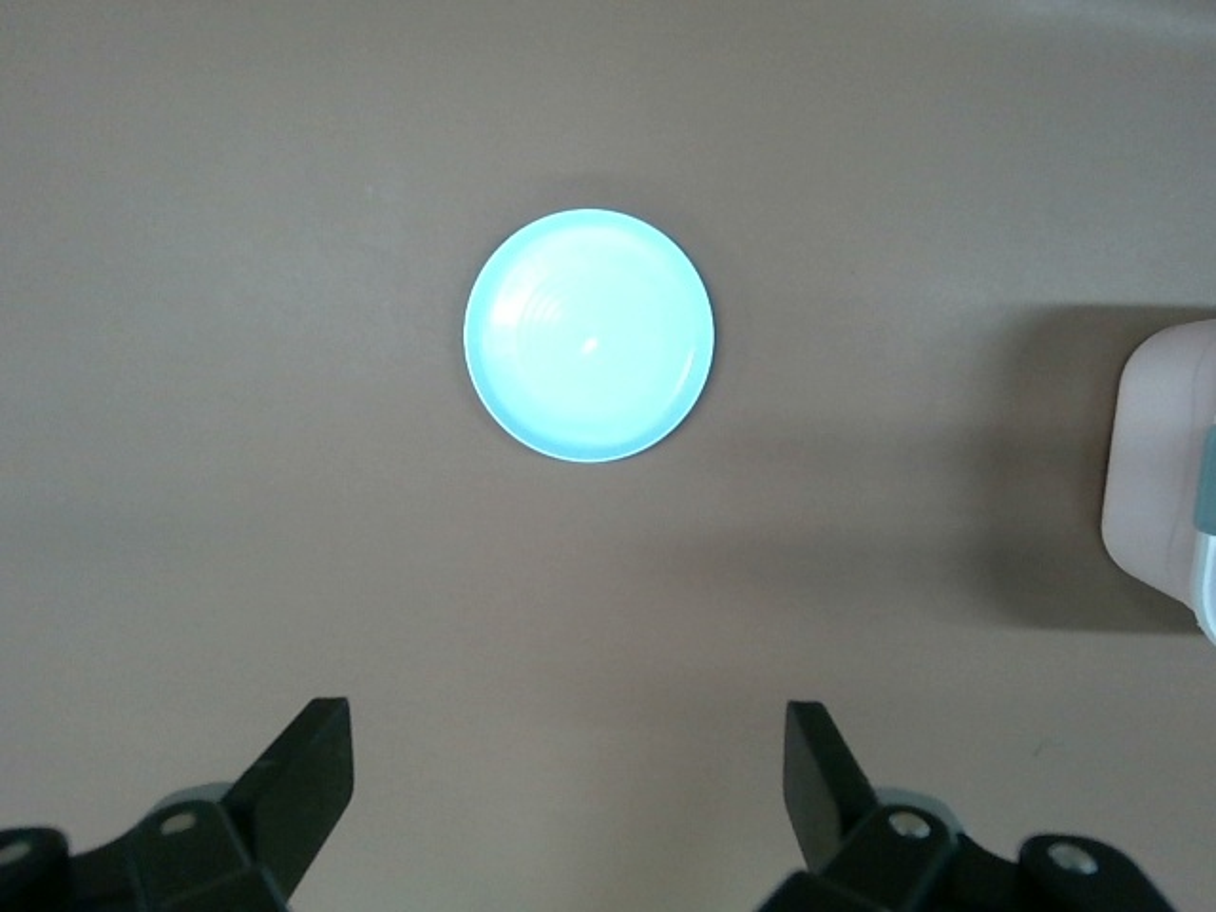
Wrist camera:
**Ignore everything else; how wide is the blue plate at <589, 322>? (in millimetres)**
187 mm

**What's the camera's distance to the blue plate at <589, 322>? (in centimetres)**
55.9 cm

